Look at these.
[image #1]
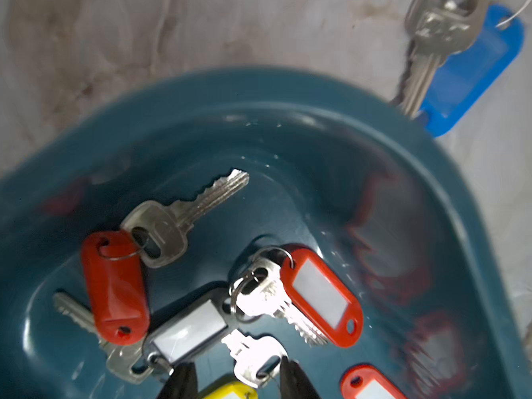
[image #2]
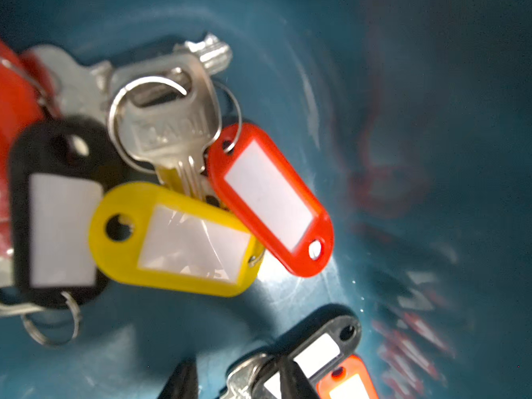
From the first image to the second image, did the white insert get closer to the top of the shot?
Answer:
yes
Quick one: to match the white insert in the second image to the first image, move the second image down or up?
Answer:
down
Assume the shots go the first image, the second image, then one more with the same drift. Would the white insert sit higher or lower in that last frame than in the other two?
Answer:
higher
